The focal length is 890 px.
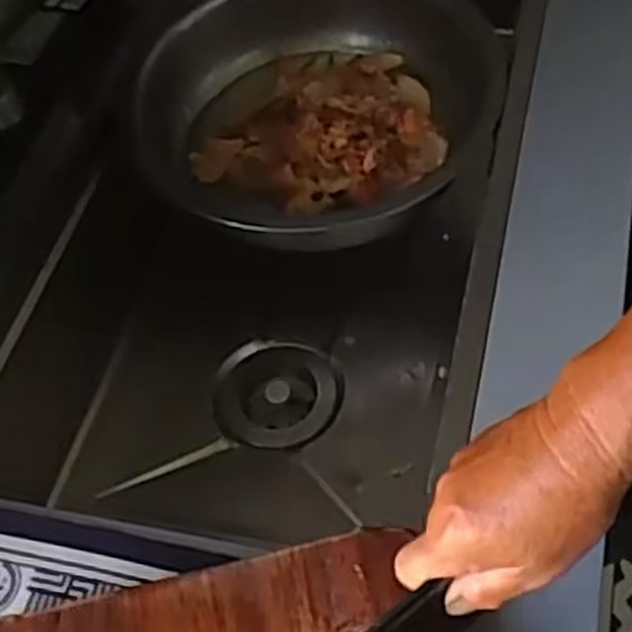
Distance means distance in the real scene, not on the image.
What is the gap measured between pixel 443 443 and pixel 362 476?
165 millimetres

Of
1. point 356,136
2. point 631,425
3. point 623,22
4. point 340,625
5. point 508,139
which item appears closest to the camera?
point 631,425

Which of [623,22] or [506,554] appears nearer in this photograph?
[506,554]

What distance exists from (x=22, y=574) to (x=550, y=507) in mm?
343

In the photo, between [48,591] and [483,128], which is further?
[483,128]

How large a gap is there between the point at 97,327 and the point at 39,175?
0.177 metres

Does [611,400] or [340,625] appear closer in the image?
[611,400]

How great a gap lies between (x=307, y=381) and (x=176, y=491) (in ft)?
0.541

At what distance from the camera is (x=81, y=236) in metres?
0.814

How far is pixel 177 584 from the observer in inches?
19.84

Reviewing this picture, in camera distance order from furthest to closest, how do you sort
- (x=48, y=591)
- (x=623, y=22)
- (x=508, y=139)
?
(x=623, y=22), (x=508, y=139), (x=48, y=591)

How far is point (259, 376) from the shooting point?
878 mm

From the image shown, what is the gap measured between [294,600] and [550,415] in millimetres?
191

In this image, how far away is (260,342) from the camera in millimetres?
880

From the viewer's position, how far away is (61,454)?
0.929m

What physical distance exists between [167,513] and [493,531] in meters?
0.486

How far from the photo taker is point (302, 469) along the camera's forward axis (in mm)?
812

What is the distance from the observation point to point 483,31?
0.907m

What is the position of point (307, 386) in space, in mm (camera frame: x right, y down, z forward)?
(-7, 70, 881)

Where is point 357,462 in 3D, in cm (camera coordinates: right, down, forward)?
(3.8, 13.1, 78.7)

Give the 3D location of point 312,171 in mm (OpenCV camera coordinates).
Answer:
(-1, -133, 832)

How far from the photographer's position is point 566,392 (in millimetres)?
390

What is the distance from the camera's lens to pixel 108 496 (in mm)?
804
